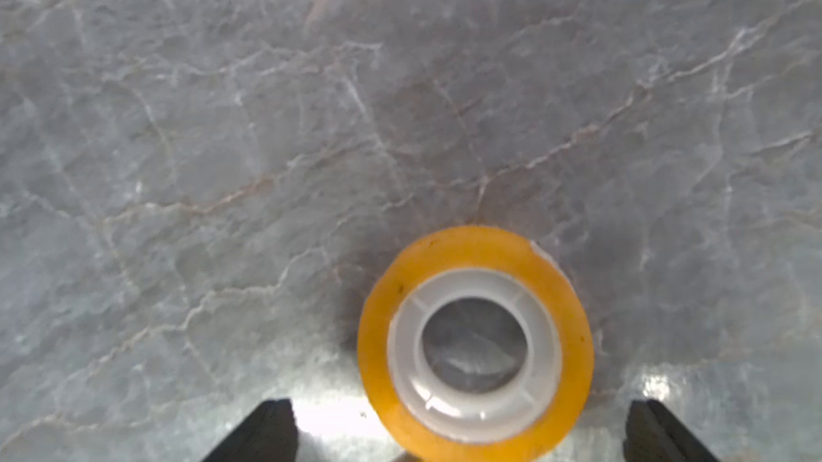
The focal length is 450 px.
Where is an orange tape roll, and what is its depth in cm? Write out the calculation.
Pixel: (481, 433)
Edge pixels: (413, 243), (536, 458)
Size in pixels = sqrt((536 - 413)**2 + (458 - 243)**2) = 248 px
Actual size ~ 5.5 cm
Depth = focal length * actual size / size in pixels = 450 * 5.5 / 248 = 10.0 cm
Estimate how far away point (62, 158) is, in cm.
11.3
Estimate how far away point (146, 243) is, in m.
0.113
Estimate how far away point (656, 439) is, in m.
0.086
